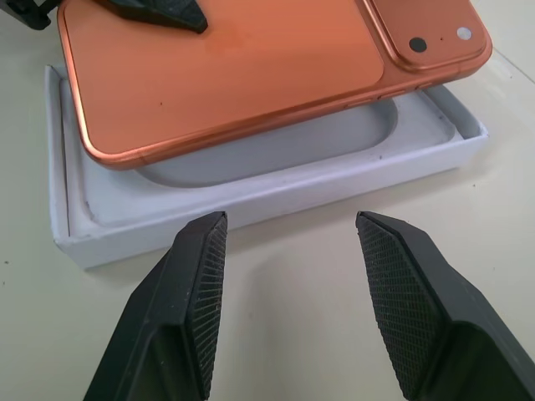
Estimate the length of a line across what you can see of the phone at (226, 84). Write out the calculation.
Actual size: about 14.6 cm
Edges: (70, 84), (435, 84)
Size in the image = 435 - 70 = 365 px
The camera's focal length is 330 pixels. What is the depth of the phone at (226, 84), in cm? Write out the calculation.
Depth = focal length * actual size / size in the image = 330 * 14.6 / 365 = 13.2 cm
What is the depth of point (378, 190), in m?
0.151
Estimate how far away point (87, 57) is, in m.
0.124
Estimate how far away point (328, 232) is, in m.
0.136
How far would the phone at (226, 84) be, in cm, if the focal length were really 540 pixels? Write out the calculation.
Depth = focal length * actual size / size in the image = 540 * 14.6 / 365 = 21.6 cm
